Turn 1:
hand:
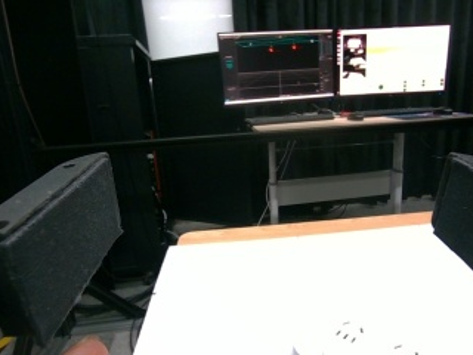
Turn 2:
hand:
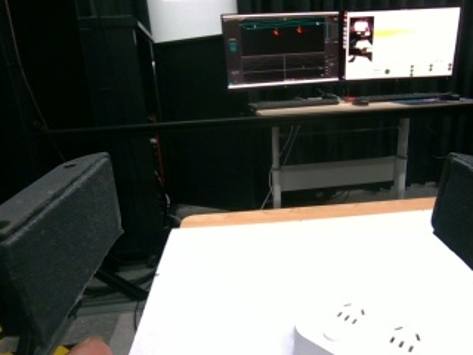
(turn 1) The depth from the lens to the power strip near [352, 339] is 250 millimeters.
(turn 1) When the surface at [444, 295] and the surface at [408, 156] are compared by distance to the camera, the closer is the surface at [444, 295].
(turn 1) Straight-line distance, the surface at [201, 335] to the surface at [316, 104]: 1960 millimeters.
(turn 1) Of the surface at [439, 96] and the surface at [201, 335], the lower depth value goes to the surface at [201, 335].
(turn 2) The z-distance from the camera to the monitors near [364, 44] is 1749 millimeters.
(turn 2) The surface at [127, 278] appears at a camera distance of 1708 millimeters.
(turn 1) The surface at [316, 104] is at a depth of 2081 millimeters.
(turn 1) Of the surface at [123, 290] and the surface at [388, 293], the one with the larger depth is the surface at [123, 290].
